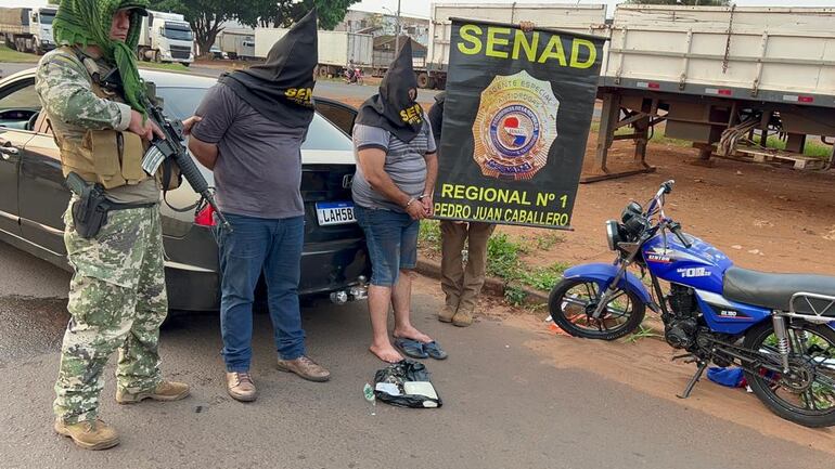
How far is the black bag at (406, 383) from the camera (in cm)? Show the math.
Endpoints: (371, 386), (434, 386)
Physical size: about 34.0 cm
Apparent size = 434 - 371 = 63 px
Focal length: about 670 px
Depth = focal length * physical size / apparent size = 670 * 34.0 / 63 = 361.6 cm
